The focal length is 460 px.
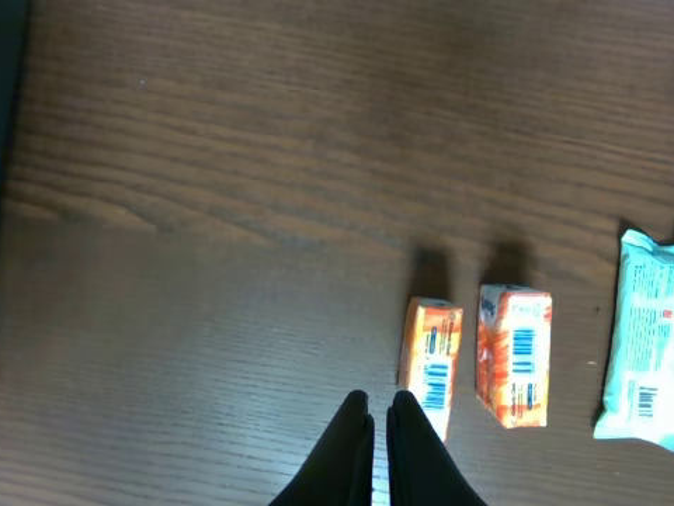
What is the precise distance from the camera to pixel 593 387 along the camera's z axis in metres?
0.29

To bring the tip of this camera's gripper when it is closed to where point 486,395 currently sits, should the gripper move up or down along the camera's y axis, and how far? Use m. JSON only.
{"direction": "down", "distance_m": 0.050}

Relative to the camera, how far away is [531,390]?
23.6cm

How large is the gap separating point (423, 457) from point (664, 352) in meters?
0.28

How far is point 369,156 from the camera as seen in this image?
0.29m

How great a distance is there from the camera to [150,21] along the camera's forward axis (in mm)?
297

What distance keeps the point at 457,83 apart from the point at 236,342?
21.8 centimetres

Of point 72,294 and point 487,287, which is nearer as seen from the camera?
point 487,287

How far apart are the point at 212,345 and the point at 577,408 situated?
24.1cm

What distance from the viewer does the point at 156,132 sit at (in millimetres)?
297

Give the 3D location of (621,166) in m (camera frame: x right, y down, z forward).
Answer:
(0.187, -0.057, 0.284)

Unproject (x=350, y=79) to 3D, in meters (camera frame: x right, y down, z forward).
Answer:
(0.009, -0.111, 0.292)

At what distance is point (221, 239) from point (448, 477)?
0.835 ft

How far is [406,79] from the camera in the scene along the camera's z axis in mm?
290

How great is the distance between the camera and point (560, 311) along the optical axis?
287mm

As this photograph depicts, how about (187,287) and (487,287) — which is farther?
(187,287)

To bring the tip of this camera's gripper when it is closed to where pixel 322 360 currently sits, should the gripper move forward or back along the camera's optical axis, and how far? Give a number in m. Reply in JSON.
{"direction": "forward", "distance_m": 0.198}

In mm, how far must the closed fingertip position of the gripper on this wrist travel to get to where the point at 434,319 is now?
150

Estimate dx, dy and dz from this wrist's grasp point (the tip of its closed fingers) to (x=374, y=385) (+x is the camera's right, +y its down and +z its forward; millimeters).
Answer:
(17, 51, 197)

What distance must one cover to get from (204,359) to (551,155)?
10.19 inches

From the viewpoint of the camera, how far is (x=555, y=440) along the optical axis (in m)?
0.29

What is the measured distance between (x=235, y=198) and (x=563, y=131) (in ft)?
0.71

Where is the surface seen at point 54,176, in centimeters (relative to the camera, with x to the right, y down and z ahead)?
(-17.6, -4.8, 29.9)

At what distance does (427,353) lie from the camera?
0.24 metres
